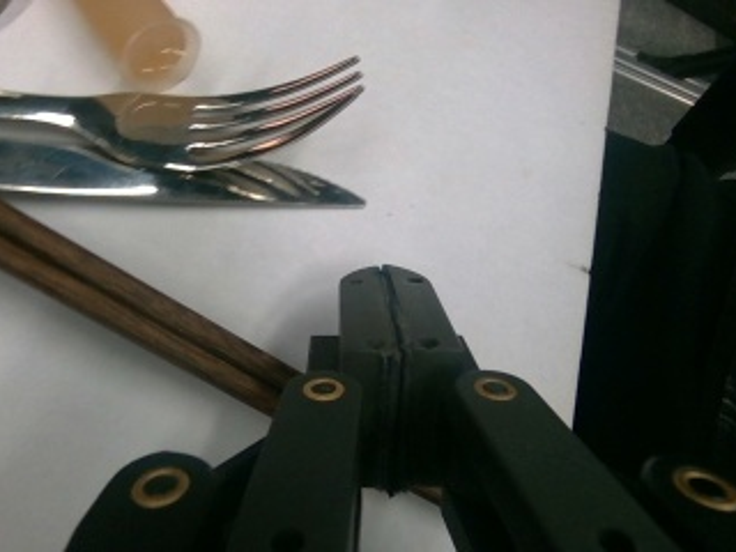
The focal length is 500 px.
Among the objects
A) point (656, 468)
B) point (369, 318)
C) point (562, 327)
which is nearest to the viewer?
point (656, 468)

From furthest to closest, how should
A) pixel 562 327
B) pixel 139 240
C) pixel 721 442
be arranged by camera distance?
pixel 721 442, pixel 562 327, pixel 139 240

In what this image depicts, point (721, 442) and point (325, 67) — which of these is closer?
point (325, 67)

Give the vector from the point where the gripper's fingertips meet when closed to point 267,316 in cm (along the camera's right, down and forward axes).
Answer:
(-2.5, 0.2, -0.1)

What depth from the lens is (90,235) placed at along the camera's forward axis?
0.108 meters

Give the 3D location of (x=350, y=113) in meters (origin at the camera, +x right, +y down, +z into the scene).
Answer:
(-0.005, -0.045, 0.138)

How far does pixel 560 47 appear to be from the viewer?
0.168m

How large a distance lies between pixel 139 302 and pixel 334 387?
0.183ft

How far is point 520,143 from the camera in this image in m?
0.149

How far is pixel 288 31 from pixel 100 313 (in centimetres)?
9.6

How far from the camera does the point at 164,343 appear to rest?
0.330 ft

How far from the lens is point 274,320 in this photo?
0.113 metres

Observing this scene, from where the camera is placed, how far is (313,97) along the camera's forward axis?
13.3 centimetres

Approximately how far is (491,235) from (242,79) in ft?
0.260

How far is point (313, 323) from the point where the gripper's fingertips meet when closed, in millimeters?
15

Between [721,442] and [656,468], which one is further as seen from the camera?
[721,442]

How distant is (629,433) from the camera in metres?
0.243

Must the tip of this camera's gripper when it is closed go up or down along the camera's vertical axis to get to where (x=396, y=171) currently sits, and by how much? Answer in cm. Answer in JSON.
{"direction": "up", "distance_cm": 3.6}

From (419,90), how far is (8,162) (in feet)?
0.353

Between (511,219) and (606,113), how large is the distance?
5.6cm

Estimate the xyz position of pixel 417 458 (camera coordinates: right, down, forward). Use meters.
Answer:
(0.007, 0.027, 0.074)

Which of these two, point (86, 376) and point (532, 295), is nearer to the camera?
point (86, 376)

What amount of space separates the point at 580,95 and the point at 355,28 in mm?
74

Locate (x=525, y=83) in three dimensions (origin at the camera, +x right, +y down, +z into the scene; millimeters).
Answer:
(49, -60, 158)

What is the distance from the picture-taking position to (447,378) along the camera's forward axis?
73 mm

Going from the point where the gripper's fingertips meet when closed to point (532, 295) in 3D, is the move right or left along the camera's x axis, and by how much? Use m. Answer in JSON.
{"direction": "right", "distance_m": 0.040}

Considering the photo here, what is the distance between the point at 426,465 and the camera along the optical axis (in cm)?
7.5
